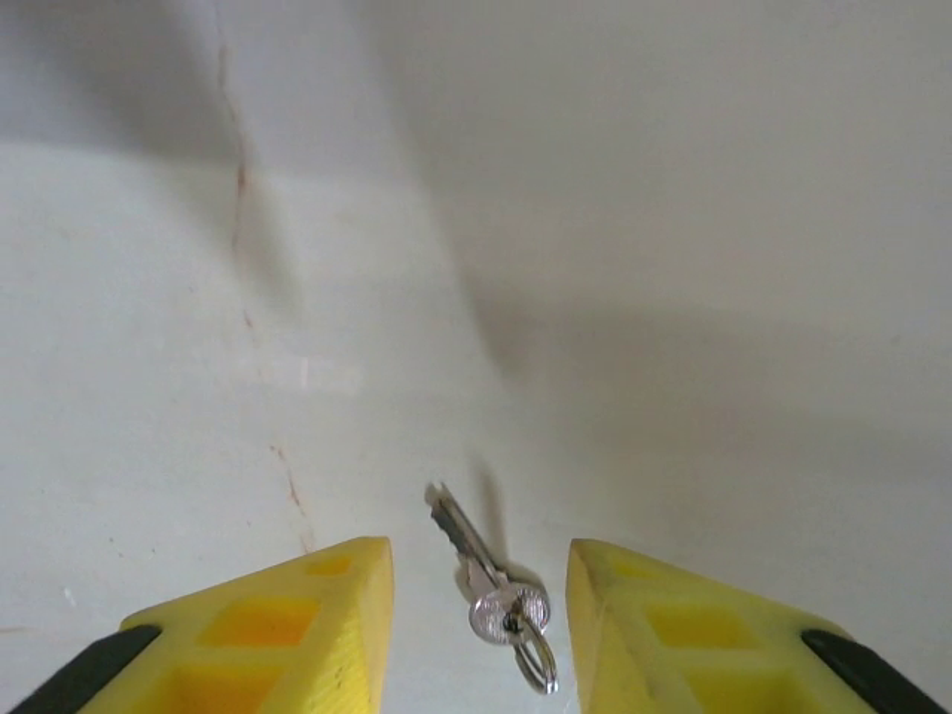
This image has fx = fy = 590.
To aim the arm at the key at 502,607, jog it 0 cm to the right and 2 cm down.
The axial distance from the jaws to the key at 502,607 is 1 cm.
